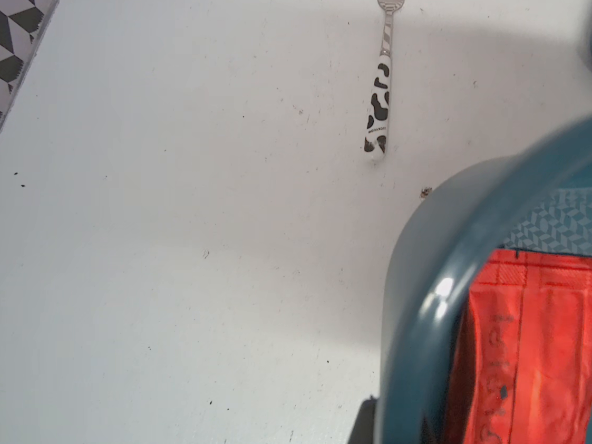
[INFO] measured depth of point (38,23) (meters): 0.37
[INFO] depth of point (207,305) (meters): 0.28
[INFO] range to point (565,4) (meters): 0.27
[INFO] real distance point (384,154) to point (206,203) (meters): 0.15
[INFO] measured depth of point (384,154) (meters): 0.27
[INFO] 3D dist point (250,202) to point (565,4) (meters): 0.33
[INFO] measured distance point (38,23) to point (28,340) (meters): 0.26
